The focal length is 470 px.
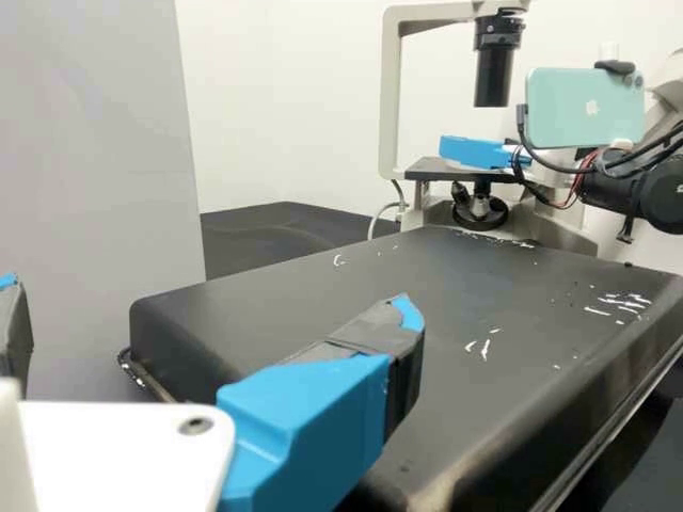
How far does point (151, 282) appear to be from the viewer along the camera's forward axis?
359 mm

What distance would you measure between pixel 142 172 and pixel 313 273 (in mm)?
143

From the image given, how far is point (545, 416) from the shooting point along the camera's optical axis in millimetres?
210

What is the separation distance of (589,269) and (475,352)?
0.178m

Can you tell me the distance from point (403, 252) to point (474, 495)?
26.7cm

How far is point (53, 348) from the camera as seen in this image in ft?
1.034

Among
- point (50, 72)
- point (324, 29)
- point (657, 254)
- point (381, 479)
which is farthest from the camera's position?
point (324, 29)

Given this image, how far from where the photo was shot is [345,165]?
43.71 inches

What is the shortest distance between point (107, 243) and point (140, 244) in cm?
2.3

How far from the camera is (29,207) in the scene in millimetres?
292

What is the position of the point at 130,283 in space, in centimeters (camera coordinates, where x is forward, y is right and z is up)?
(34.7, -15.0, -1.8)

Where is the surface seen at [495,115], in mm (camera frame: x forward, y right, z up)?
(879, 286, 260)

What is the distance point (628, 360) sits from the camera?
27.5 centimetres

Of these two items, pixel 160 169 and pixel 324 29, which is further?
pixel 324 29

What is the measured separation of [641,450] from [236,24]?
110.9cm

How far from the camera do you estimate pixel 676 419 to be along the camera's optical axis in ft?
1.124

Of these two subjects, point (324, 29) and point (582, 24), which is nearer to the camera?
point (582, 24)

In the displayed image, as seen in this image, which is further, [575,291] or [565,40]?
[565,40]

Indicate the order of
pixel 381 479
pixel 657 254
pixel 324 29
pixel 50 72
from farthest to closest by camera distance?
pixel 324 29
pixel 657 254
pixel 50 72
pixel 381 479

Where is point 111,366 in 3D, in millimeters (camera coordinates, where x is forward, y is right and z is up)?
(345, -163, -78)

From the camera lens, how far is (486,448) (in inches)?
7.24

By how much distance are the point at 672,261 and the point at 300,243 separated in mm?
574

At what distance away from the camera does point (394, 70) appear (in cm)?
60.6
